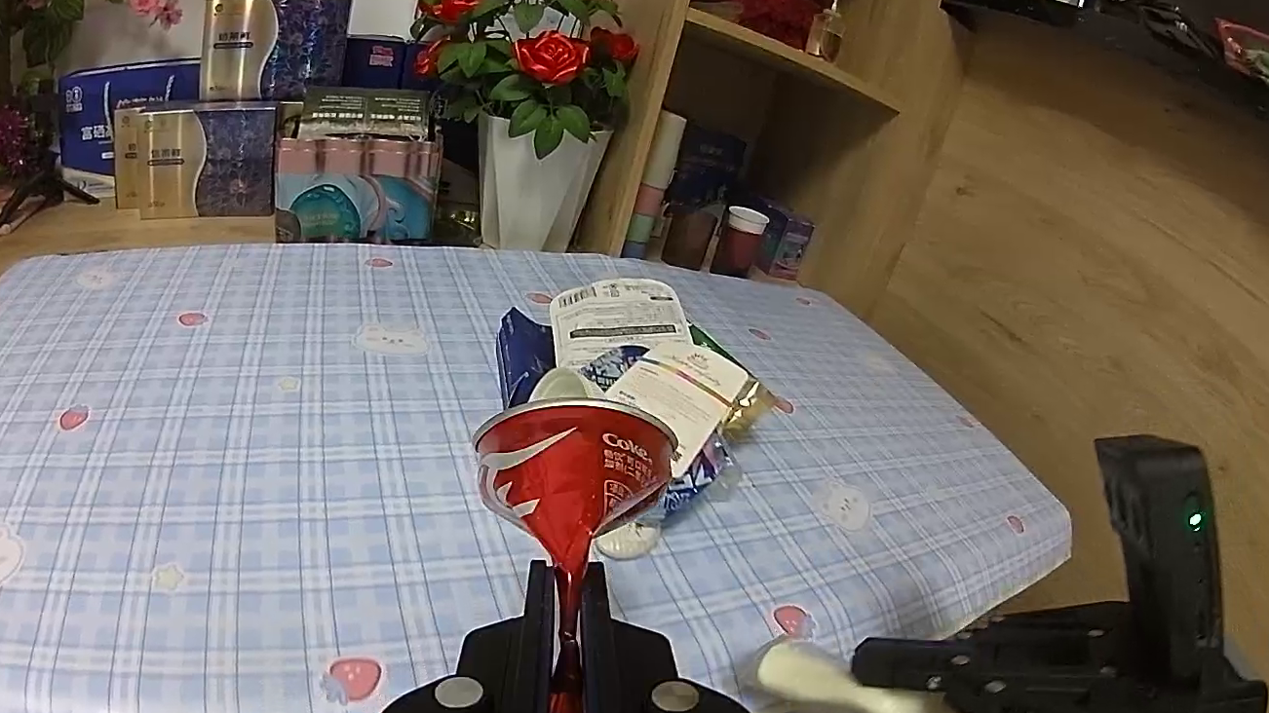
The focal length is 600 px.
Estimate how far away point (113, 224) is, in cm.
66.4
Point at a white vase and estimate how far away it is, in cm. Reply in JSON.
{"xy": [530, 204], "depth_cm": 73.5}
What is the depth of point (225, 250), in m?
0.587
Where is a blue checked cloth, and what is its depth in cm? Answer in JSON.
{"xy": [168, 506], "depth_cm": 30.0}
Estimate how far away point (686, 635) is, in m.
0.319
